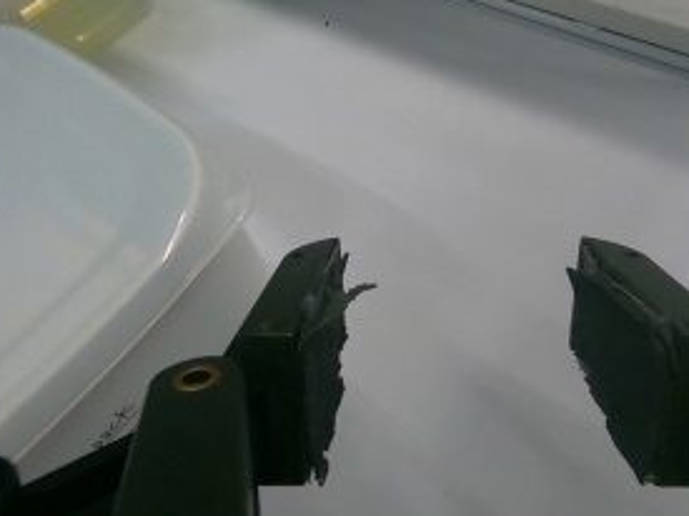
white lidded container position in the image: (x=6, y=201)
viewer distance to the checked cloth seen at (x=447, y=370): Checked cloth not visible.
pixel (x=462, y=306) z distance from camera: 16 centimetres.
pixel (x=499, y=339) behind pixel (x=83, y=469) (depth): 8 centimetres.
